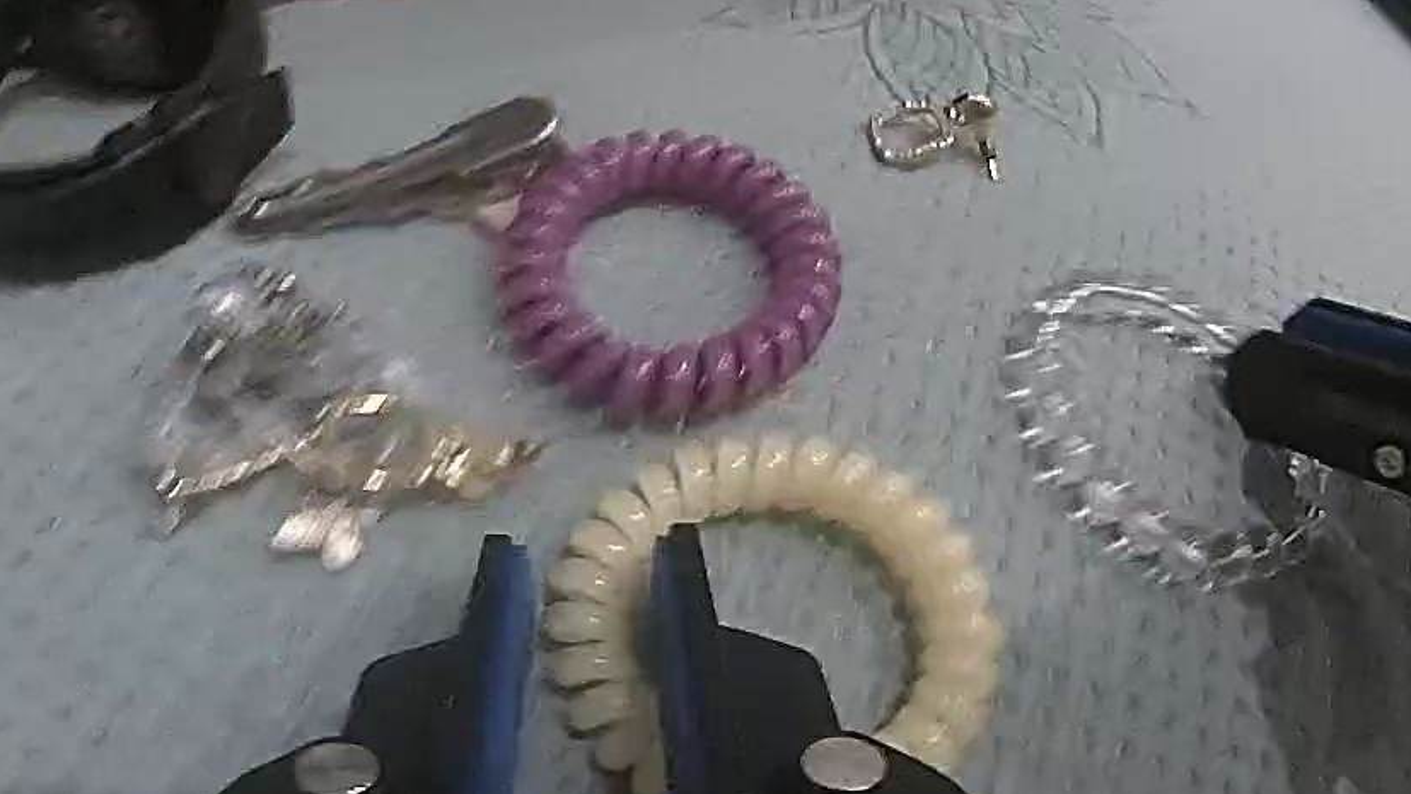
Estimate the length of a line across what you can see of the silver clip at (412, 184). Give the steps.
Physical size ≈ 5.1 cm
Edges: (267, 237), (559, 132)
Size in the image = √((559 − 267)² + (237 − 132)²) = 310 px
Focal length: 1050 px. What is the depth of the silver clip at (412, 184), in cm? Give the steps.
Depth = focal length × physical size / size in the image = 1050 × 5.1 / 310 = 17.3 cm
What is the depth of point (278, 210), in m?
0.17
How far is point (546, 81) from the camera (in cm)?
19.6
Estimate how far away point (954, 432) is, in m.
0.15
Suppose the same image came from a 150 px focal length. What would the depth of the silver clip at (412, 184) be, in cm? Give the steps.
Depth = focal length × physical size / size in the image = 150 × 5.1 / 310 = 2.5 cm
